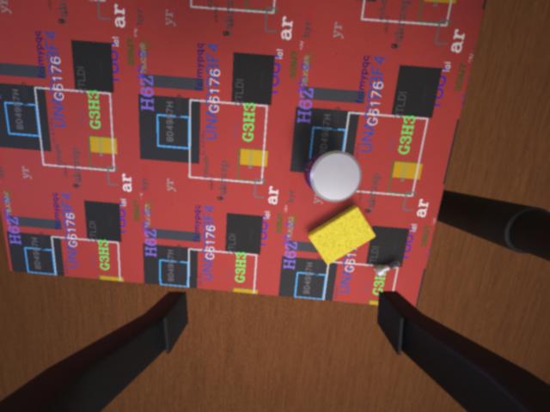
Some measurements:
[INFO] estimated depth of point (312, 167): 33.6 centimeters
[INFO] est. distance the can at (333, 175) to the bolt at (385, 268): 24.6 centimeters
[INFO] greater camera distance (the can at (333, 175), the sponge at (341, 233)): The sponge
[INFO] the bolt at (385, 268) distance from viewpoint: 45.8 centimeters
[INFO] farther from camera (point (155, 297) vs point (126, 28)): Point (155, 297)
